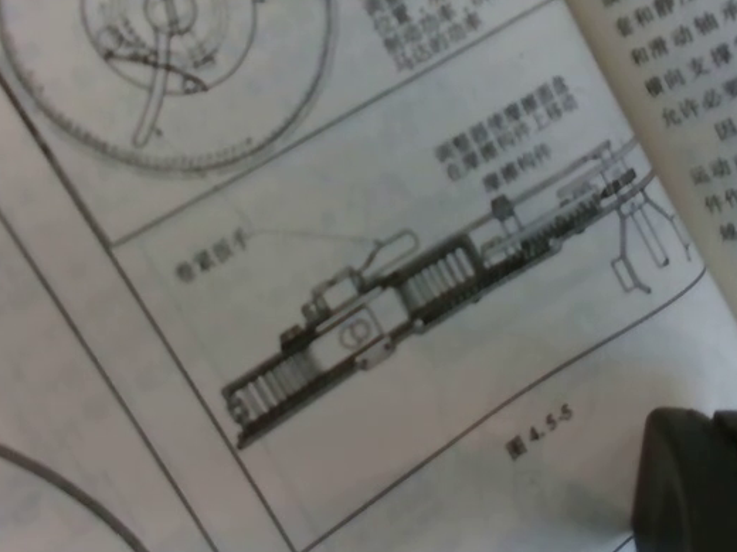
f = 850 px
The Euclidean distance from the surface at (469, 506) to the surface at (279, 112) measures 5.2 cm.
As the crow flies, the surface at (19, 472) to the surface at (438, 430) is 4.7 cm.
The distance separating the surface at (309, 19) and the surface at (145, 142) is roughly 2.4 cm.
